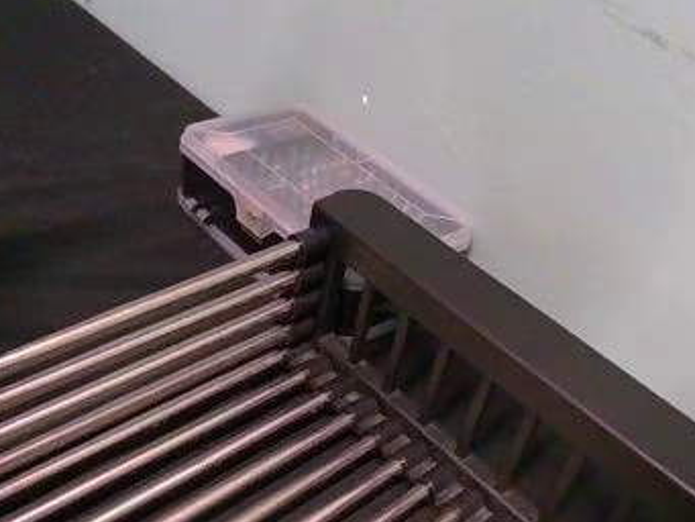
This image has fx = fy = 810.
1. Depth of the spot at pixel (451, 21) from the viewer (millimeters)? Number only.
399
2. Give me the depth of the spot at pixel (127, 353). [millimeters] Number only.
301
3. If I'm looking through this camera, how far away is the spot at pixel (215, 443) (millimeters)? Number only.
339
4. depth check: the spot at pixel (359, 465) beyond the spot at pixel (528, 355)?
Yep
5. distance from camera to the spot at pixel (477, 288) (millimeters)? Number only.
313
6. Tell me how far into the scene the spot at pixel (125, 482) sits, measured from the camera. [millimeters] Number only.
314
